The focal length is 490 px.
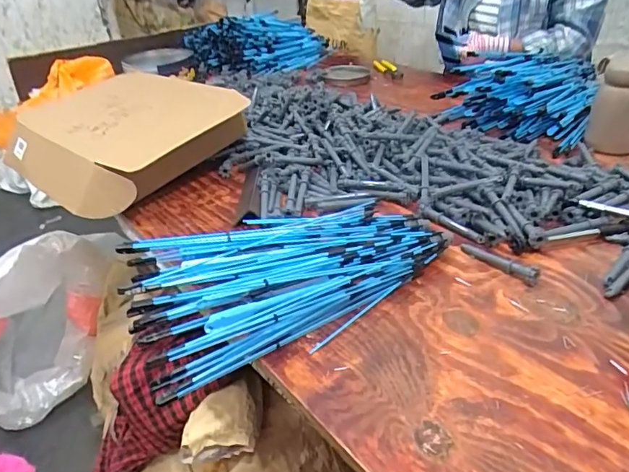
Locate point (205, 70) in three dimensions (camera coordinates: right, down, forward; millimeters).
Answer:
(-343, -520, 1497)

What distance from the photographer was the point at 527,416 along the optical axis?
0.406 meters

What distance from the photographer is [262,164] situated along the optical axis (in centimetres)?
79.6

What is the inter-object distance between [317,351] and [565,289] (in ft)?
0.933

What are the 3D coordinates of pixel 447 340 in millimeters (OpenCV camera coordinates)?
(130, 102, 482)

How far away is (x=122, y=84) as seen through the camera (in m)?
1.046

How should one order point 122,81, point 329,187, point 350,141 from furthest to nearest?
point 122,81 > point 350,141 > point 329,187

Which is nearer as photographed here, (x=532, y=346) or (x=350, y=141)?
(x=532, y=346)

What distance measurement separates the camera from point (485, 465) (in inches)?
14.62

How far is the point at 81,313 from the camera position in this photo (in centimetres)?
140.9

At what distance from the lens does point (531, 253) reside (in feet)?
1.959

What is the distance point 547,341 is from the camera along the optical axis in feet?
1.565

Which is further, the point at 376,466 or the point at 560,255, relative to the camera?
the point at 560,255

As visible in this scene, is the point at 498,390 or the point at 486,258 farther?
the point at 486,258

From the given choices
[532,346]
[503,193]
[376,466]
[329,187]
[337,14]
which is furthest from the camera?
[337,14]

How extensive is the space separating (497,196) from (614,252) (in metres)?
0.149

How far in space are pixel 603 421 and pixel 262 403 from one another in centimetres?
50.6

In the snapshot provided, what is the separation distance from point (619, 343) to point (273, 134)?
2.134 ft

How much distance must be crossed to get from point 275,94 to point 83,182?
465mm

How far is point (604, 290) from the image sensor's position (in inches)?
20.88

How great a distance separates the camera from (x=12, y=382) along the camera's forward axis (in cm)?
136.7

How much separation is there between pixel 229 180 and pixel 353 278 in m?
0.382

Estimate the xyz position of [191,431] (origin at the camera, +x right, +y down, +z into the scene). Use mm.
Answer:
(-177, 281, 706)
